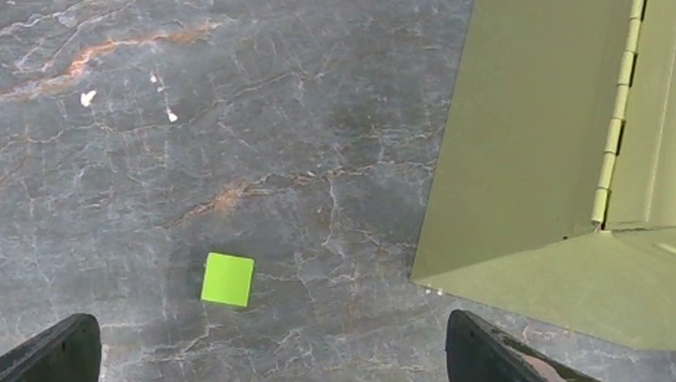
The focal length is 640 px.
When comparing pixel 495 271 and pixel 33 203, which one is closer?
pixel 495 271

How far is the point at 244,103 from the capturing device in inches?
14.64

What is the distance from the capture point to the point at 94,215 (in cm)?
33.6

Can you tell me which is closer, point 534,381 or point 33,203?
point 534,381

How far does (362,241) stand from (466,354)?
9.39 inches

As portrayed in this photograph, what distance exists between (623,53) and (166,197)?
0.231 m

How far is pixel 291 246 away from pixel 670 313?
0.188 metres

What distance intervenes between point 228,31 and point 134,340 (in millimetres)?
186

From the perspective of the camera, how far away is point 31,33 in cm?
35.1

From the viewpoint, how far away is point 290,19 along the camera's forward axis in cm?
39.1

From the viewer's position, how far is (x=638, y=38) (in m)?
0.228

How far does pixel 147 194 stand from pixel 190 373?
0.101m

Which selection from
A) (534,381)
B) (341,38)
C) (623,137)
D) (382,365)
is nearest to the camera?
(534,381)

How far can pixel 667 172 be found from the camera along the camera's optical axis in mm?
198

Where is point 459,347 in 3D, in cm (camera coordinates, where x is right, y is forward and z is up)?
(2.6, 13.7, -3.4)

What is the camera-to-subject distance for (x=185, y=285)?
1.115 feet

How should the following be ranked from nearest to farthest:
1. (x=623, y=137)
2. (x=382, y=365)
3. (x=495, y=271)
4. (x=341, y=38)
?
1. (x=623, y=137)
2. (x=495, y=271)
3. (x=382, y=365)
4. (x=341, y=38)

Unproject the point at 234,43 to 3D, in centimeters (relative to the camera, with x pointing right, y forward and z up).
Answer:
(-6.2, 37.9, 8.6)

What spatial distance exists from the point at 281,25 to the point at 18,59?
0.152m

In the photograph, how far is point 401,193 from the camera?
0.383 metres

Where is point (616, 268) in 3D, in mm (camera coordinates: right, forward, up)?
(102, 242, -29)

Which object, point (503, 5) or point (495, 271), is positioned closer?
point (495, 271)

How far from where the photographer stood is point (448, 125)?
394 millimetres
